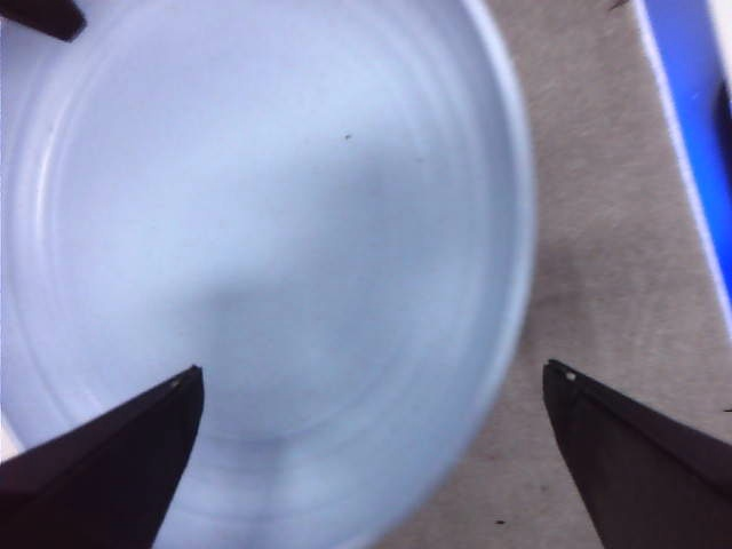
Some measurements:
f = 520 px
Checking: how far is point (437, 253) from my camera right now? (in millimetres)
194 millimetres

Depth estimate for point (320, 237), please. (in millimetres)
184 millimetres

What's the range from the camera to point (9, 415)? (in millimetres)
197 millimetres

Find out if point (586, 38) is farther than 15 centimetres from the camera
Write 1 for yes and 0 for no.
1

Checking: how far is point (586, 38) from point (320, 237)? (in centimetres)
20.5 centimetres

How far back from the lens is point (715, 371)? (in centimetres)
26.8 centimetres

